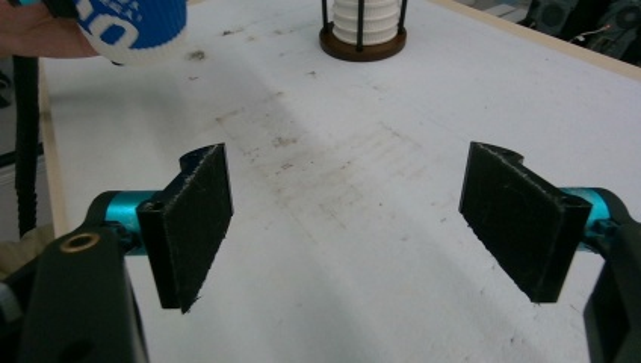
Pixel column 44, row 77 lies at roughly 0.396 m from the camera.
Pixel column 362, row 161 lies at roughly 0.271 m from the camera.
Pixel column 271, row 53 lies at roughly 0.402 m from the camera.
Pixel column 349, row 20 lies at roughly 0.365 m from the camera.
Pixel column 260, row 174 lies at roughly 0.267 m from the camera.
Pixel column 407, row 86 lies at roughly 0.339 m from the camera.
